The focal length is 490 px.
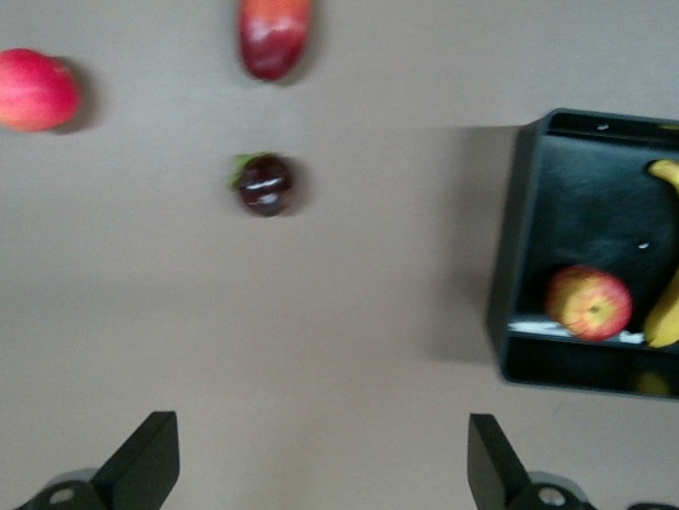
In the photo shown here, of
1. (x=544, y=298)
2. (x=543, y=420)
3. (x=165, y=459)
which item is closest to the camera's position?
(x=165, y=459)

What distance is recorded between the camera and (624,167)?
0.487 meters

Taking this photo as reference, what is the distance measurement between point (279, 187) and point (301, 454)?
1.063ft

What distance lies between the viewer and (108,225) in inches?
21.06

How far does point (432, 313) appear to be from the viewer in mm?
536

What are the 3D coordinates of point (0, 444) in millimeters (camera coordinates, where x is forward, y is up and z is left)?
(607, -230, 412)

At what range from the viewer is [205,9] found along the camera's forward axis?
47.9 centimetres

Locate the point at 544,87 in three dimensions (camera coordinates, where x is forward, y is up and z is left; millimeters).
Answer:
(477, 166, -203)

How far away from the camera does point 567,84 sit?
47.5cm

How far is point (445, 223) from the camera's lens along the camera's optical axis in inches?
20.19

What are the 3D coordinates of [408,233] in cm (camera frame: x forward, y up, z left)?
(51.7, 2.3, -7.3)

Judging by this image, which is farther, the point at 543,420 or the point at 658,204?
the point at 543,420

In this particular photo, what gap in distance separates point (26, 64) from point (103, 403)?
374 millimetres

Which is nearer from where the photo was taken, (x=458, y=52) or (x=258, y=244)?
(x=458, y=52)

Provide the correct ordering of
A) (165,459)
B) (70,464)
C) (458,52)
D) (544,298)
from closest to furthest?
(165,459)
(458,52)
(544,298)
(70,464)

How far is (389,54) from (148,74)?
9.53 inches

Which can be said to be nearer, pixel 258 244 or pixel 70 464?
pixel 258 244

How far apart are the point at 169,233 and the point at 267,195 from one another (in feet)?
0.454

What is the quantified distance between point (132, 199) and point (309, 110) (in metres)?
0.210

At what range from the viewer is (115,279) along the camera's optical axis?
0.549 metres

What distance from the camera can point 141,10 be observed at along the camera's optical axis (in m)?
0.483

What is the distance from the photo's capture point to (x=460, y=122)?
0.489 metres

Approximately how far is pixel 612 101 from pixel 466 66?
15.0cm
